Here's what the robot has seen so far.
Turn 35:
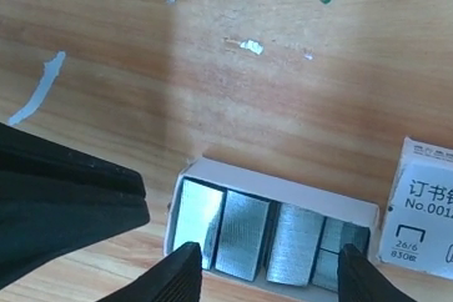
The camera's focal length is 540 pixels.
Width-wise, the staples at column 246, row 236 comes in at 13mm.
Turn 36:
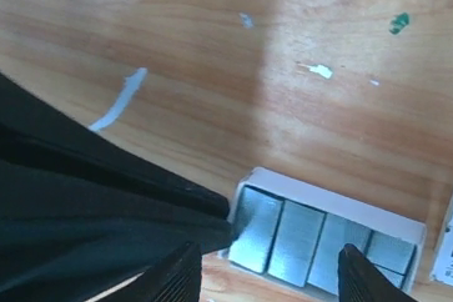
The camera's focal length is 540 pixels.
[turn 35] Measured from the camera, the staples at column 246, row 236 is 152mm away.
